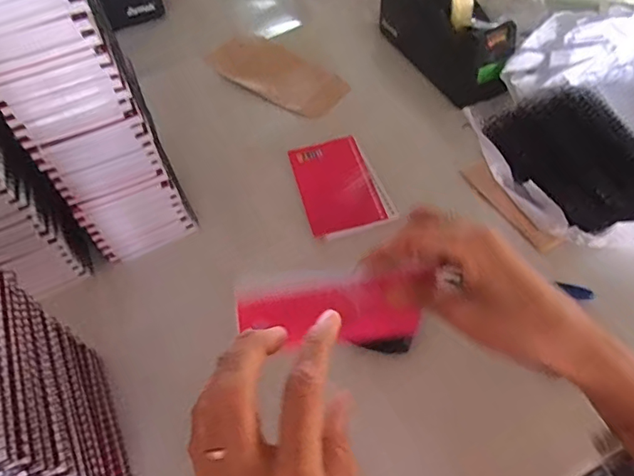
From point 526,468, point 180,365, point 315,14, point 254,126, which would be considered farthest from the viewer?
point 315,14

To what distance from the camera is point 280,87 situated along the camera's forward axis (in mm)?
674

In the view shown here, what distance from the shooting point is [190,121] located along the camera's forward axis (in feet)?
2.049

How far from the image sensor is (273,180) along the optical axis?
0.553 meters

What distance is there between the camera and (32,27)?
0.337 metres

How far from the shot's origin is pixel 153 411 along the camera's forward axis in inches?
16.39

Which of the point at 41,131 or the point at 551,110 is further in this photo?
the point at 551,110

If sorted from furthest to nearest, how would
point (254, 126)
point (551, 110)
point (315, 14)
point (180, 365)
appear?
point (315, 14) → point (254, 126) → point (551, 110) → point (180, 365)

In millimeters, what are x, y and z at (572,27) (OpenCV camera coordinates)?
(273, -224, 533)

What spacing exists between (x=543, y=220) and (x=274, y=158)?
29.3 cm

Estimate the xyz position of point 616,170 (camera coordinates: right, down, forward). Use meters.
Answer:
(0.284, -0.064, 0.474)

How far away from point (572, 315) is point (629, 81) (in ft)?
1.314

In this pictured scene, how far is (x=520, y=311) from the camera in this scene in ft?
0.928

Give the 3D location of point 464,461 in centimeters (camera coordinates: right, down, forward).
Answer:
(11.5, 17.4, 38.9)

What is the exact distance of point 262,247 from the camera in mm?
502

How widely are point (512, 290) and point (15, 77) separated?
14.17 inches

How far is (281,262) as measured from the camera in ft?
1.611

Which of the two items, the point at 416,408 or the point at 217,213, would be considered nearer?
the point at 416,408

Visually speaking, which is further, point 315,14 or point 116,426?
point 315,14

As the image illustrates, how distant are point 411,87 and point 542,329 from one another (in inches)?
17.18

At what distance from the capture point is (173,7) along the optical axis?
0.744 m

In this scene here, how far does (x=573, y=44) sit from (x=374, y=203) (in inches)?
10.79

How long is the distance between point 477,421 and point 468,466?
0.034m
